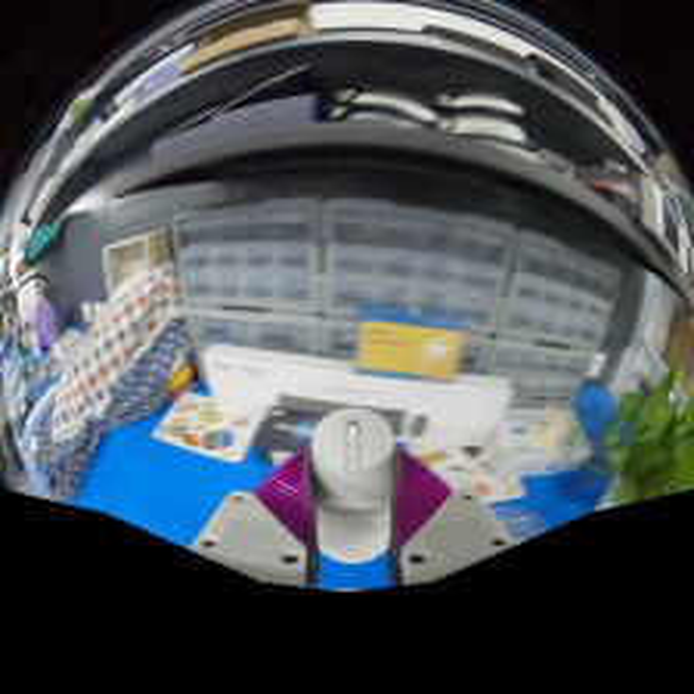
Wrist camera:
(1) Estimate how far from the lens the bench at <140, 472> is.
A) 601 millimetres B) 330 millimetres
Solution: B) 330 millimetres
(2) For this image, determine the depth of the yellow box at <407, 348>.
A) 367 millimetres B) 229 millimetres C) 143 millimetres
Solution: A) 367 millimetres
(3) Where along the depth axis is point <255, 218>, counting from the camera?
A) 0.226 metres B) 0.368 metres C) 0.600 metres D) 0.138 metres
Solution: B) 0.368 metres
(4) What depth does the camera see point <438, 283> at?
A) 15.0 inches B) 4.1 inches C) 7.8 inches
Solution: A) 15.0 inches
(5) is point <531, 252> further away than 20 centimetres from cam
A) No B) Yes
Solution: B) Yes
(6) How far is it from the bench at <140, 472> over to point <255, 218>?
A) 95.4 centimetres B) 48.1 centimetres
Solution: B) 48.1 centimetres
